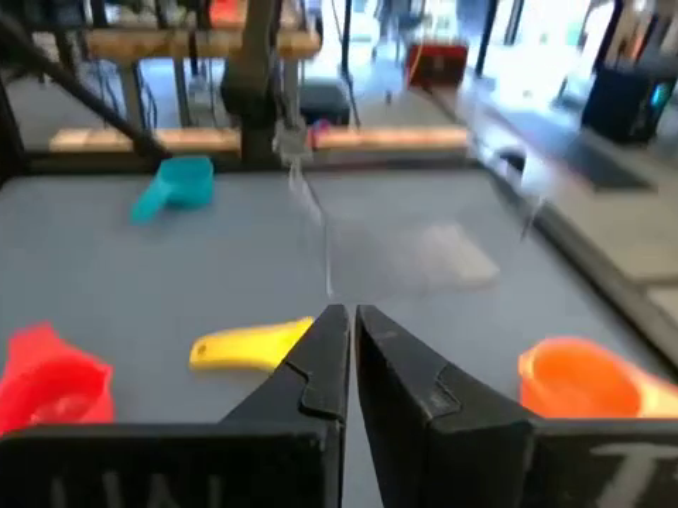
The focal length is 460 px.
(1) A person faces the camera. To push the red cup at (51, 390) toward the orange cup at (581, 383), which way should they slide it, their left or right?
(1) right (2) left
Solution: (2)
(2) Coming at the orange cup at (581, 383) from the side opposite the red cup at (51, 390): is that the right or left in the camera image?
(1) right (2) left
Solution: (1)
